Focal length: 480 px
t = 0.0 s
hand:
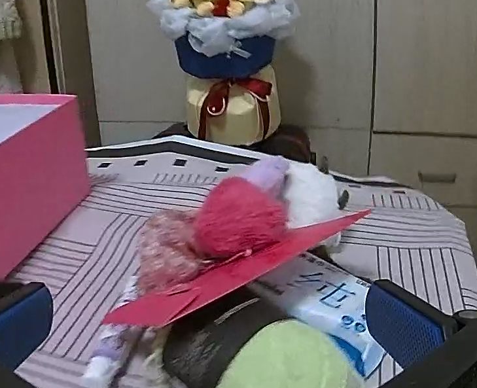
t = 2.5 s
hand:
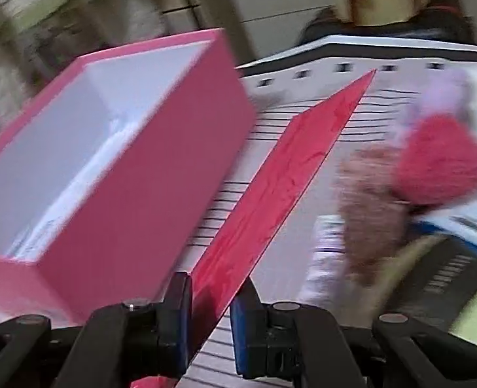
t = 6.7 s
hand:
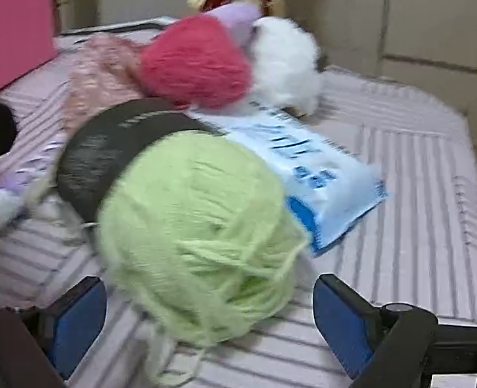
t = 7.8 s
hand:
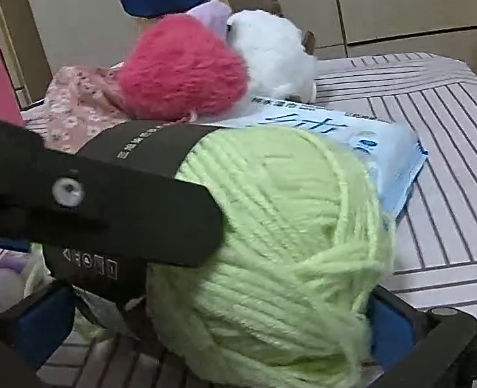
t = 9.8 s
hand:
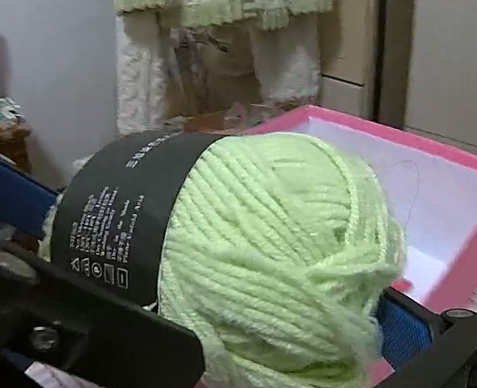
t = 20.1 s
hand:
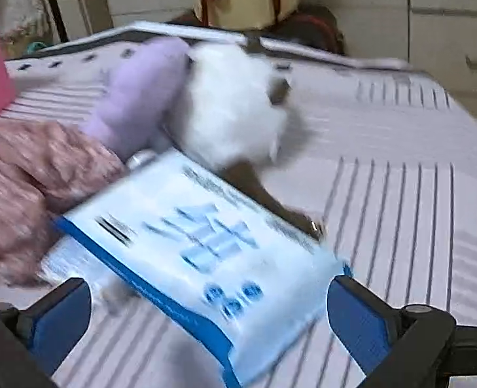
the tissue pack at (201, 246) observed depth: 213 millimeters
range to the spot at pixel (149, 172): 252 millimeters
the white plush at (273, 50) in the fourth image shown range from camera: 299 millimeters
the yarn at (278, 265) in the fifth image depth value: 105 millimeters
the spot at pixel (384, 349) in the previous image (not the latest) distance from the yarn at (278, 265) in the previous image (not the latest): 34 millimeters
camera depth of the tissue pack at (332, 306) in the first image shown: 310 millimeters
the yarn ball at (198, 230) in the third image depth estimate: 160 millimeters
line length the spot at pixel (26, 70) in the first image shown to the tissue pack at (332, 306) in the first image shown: 1336 millimeters
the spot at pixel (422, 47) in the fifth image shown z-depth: 1008 millimeters
